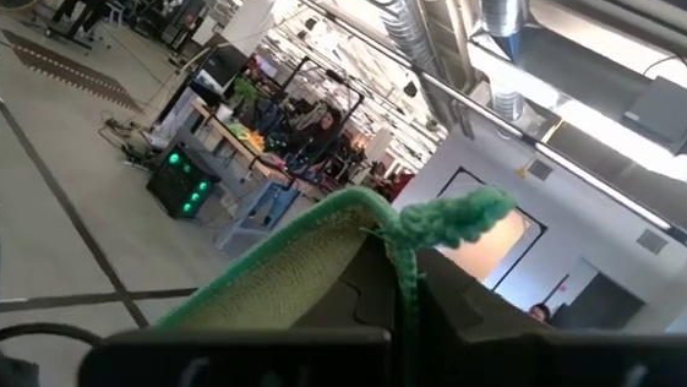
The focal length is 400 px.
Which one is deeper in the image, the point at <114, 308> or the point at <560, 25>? the point at <560, 25>
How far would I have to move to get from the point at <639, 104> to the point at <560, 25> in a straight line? about 77 cm
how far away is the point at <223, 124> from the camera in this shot about 347 cm
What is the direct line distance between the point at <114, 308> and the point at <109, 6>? about 430 cm
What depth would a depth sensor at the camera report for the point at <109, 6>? about 480 cm
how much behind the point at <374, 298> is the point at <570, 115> about 268 cm
